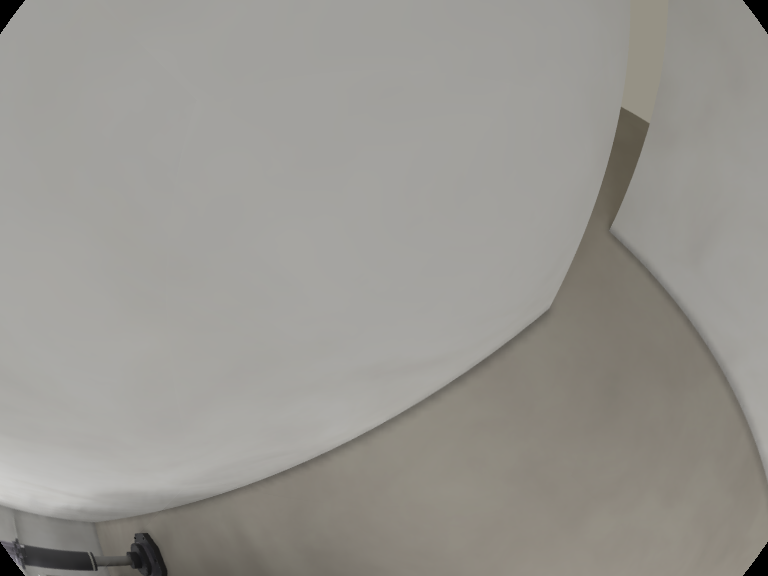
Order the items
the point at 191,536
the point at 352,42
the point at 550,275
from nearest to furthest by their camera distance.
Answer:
the point at 352,42
the point at 550,275
the point at 191,536

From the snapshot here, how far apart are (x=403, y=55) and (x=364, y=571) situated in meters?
1.09

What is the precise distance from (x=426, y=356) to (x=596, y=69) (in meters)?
0.48

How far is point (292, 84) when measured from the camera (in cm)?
10.1

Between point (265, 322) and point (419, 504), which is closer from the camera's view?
point (265, 322)

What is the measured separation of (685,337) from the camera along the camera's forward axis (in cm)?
52.1

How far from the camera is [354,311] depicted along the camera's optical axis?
0.26 meters

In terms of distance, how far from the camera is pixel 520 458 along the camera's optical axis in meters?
0.60

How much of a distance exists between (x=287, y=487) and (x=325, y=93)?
1.05 meters

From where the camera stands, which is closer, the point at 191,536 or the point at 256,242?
the point at 256,242

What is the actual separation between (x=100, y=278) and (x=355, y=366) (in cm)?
30.7

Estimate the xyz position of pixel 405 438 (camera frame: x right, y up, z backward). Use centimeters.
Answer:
(6.3, -44.1, -73.0)

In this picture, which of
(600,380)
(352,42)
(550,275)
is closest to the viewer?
(352,42)

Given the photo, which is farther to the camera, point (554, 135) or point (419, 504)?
point (419, 504)

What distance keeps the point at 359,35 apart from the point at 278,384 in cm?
33.3

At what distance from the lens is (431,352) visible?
46.6 cm

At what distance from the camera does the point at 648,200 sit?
1.783 ft

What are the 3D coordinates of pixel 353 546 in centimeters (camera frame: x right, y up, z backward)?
(-9.5, -80.3, -59.3)

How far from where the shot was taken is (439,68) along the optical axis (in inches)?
4.84

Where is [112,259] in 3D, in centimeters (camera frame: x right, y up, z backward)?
(-15.9, 1.7, -10.6)

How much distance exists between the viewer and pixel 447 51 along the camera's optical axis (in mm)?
115

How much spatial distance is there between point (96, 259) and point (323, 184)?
0.15 metres

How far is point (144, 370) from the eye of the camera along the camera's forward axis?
0.574 feet
